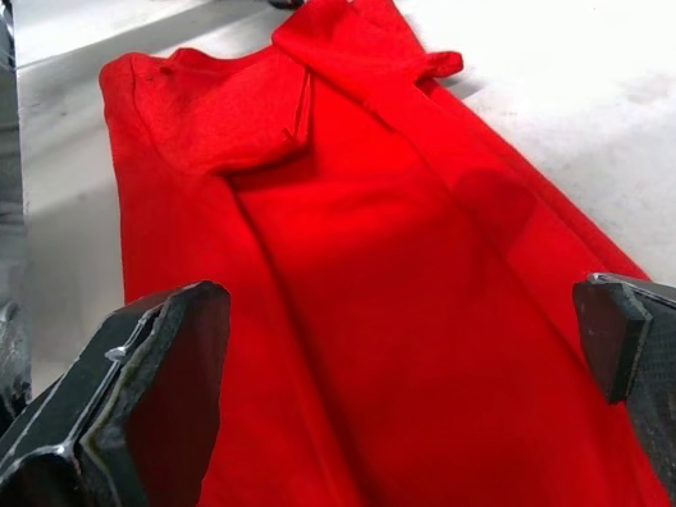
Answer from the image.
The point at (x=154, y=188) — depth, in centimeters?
Roughly 26.1 centimeters.
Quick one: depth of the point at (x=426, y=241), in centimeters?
Roughly 20.3 centimeters.
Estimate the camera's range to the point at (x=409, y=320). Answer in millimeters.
Roughly 182 millimeters.
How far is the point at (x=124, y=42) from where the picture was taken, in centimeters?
Roughly 41.4 centimeters.
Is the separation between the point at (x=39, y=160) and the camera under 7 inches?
No.
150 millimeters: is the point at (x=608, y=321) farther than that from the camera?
No.
